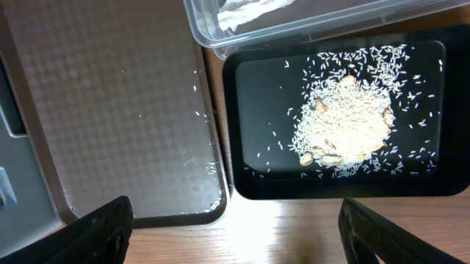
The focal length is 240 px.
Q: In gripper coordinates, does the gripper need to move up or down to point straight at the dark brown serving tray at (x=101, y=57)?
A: up
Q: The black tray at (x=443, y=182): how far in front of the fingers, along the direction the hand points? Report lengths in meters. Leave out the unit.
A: 0.171
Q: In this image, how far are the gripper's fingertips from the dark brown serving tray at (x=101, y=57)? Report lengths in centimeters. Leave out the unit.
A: 33.8
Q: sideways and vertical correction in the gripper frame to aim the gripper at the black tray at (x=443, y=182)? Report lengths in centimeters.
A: 26.1 right and 10.9 down
